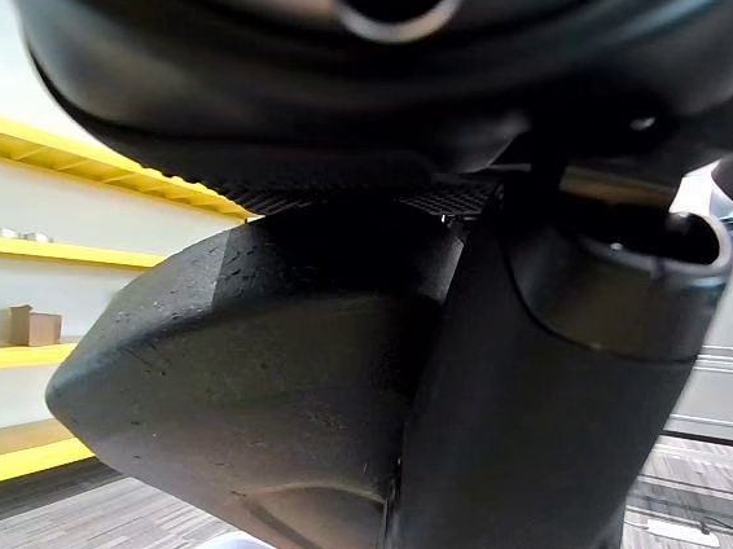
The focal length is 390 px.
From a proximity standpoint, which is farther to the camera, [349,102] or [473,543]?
[473,543]

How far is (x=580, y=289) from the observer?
0.059m

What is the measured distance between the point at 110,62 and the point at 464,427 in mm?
83

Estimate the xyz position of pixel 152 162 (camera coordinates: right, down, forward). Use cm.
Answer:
(-3.7, -1.9, 7.1)

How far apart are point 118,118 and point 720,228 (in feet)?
0.326

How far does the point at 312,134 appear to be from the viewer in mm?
62

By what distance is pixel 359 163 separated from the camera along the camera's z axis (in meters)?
0.064

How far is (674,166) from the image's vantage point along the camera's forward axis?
0.059 m

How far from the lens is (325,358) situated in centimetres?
9.6

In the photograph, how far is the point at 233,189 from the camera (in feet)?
0.266

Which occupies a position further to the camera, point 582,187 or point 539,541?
point 539,541

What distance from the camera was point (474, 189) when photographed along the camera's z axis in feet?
0.239

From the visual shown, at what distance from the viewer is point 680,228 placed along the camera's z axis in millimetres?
63

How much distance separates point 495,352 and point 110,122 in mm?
75

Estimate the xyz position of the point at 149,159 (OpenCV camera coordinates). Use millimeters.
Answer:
(-38, -20, 71)

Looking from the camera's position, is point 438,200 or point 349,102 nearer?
point 349,102

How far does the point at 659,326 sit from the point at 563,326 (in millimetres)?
15

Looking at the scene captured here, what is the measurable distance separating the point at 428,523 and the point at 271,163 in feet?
0.279

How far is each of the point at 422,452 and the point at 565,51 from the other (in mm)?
78

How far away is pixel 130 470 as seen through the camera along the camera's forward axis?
0.136 m

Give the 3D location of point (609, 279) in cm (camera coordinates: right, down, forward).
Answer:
(3.7, 0.1, 5.8)
